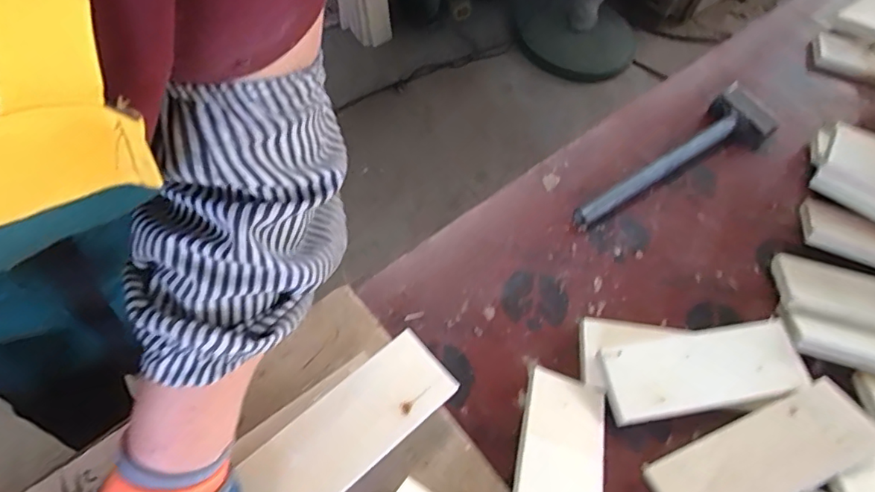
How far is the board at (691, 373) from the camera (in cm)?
51.4
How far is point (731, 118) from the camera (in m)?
0.626
